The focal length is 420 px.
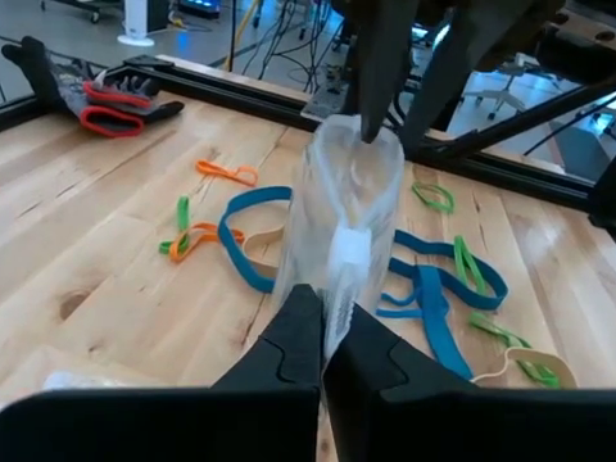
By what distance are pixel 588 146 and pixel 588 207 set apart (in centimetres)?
322.4

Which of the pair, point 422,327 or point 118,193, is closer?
point 422,327

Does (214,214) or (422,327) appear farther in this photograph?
(214,214)

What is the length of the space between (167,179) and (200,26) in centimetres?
419.9

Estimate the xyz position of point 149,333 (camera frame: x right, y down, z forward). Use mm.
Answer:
(-106, 68, 270)

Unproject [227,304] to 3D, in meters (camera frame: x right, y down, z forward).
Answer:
(-0.060, 0.055, 0.308)

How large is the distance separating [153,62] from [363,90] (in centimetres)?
63.2

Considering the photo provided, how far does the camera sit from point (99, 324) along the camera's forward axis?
0.265 meters

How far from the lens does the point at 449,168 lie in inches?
24.17

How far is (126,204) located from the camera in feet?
1.241

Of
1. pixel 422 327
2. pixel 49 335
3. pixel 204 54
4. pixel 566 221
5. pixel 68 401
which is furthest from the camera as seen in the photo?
pixel 204 54

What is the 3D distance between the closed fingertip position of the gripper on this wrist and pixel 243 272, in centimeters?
23.0

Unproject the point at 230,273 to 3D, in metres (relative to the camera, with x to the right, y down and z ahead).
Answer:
(-0.064, 0.035, 0.335)

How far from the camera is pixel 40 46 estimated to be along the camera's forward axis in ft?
1.618

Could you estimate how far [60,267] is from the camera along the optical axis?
29.6 centimetres

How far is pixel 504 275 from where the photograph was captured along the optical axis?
1.404 feet

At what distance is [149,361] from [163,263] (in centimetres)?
9.3

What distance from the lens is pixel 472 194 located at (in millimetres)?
574

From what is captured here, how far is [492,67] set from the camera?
191 mm

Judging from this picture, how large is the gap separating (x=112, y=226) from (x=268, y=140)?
0.278 meters

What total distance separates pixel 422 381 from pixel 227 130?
547 mm

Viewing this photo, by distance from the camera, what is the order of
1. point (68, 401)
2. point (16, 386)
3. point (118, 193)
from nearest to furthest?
point (68, 401) → point (16, 386) → point (118, 193)

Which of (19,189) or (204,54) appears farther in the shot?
(204,54)

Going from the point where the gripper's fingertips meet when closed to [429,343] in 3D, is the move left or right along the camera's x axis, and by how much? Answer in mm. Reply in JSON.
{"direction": "right", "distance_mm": 89}

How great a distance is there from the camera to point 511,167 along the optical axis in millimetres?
647

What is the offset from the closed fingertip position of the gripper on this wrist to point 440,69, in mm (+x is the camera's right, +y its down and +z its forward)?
(45, -78, 44)

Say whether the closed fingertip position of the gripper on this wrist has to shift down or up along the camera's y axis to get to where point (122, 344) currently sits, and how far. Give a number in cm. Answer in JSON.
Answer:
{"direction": "down", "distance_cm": 5.3}
